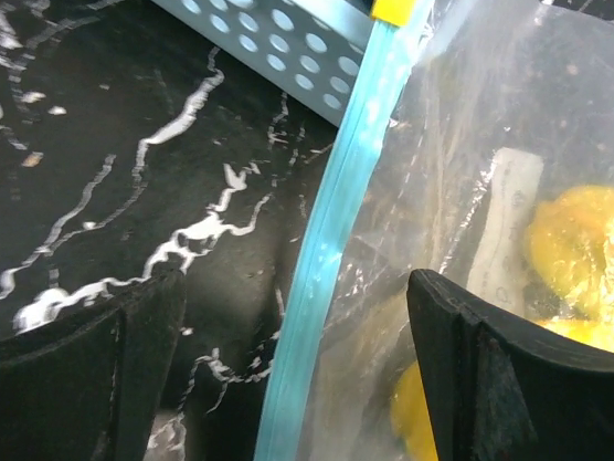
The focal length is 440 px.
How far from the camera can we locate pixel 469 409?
0.091m

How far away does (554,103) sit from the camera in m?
0.213

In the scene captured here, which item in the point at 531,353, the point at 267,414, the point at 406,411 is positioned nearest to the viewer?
the point at 531,353

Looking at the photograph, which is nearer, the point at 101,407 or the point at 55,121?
the point at 101,407

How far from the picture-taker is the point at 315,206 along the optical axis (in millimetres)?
133

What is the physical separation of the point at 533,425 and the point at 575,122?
19.4 centimetres

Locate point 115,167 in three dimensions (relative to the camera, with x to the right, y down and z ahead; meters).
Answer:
(-0.084, -0.028, 0.192)

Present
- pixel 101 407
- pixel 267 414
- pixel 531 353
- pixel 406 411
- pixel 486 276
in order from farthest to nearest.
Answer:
pixel 486 276 > pixel 406 411 > pixel 267 414 > pixel 101 407 > pixel 531 353

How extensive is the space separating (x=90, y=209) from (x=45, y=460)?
0.132 metres

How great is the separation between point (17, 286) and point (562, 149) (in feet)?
0.831

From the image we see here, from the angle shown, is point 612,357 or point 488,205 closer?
point 612,357

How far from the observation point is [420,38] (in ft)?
0.384

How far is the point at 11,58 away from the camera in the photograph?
0.192 metres

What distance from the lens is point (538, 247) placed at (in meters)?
0.200

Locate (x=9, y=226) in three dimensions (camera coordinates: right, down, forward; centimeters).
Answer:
(-12.2, -0.2, 18.0)

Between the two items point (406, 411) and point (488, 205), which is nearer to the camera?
point (406, 411)

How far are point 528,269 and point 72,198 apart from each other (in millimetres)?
208

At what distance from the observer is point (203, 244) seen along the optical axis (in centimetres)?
19.3

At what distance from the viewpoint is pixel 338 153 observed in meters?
0.124

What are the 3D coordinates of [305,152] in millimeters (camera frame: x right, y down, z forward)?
(-1, -38, 209)

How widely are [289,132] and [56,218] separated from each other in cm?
10.8

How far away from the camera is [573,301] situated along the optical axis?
0.608ft

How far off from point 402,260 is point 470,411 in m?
0.111
